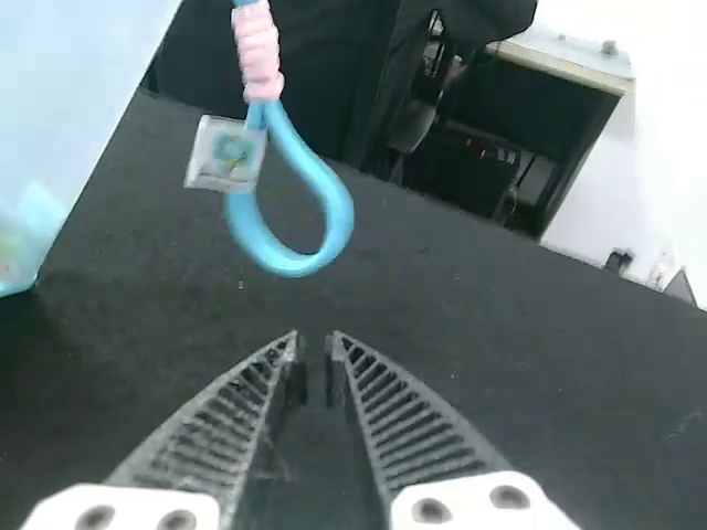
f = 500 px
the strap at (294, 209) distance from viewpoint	38 centimeters
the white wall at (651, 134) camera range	141 centimeters
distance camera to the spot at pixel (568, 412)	28 centimeters
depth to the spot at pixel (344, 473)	23 centimeters
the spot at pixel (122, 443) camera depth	21 centimeters
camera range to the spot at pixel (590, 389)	30 centimeters
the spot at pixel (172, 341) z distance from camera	26 centimeters
